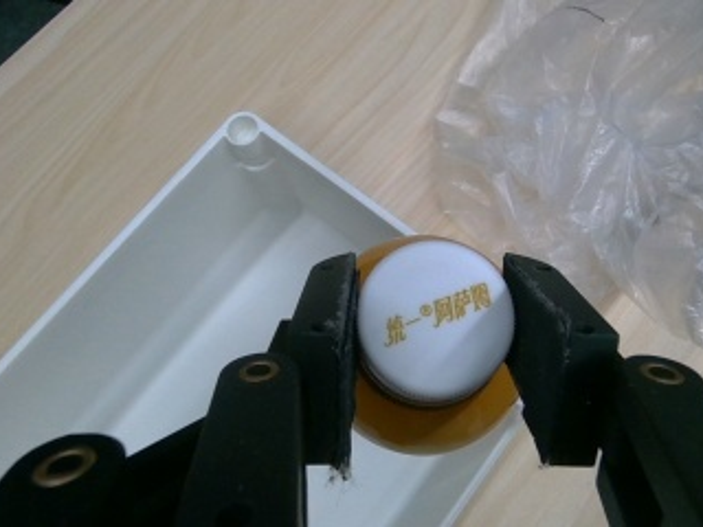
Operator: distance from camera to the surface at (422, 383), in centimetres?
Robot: 8.7
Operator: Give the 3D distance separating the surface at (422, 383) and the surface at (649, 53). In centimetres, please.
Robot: 25.6
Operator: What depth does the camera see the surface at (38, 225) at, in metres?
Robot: 0.335
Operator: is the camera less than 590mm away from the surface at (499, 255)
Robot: Yes.
